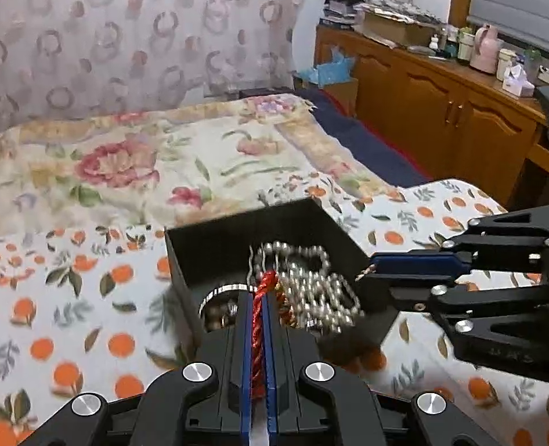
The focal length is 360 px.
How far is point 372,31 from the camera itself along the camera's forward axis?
1.684m

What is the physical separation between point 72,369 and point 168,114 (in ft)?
3.908

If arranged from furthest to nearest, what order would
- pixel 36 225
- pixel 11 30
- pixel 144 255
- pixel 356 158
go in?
pixel 11 30, pixel 356 158, pixel 36 225, pixel 144 255

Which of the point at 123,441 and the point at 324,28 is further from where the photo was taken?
the point at 324,28

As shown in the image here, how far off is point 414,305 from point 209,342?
116mm

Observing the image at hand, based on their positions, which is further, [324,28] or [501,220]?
[324,28]

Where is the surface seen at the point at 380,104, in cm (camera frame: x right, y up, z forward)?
(56.8, 62.2, 177.0)

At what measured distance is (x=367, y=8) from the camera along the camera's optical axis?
1614 millimetres

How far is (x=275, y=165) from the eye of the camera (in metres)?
1.014

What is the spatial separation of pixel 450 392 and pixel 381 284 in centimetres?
12.6

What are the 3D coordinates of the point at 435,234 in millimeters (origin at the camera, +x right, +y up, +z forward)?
(180, -14, 370)

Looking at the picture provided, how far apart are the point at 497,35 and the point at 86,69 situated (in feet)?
6.949

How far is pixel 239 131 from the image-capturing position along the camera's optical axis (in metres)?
1.189

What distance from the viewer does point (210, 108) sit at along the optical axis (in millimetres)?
1314

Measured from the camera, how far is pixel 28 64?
141.1cm

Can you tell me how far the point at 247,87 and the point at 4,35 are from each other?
1.465 meters

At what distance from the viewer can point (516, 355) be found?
0.378ft

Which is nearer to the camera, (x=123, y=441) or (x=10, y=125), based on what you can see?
(x=123, y=441)

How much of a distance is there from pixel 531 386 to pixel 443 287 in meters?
0.181

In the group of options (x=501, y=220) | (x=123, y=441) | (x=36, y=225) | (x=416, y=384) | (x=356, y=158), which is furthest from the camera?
(x=356, y=158)

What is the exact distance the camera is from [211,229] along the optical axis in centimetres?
27.1

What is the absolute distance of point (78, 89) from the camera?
5.374ft

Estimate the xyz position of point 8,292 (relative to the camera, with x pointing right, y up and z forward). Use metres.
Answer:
(-0.238, -0.065, 0.252)
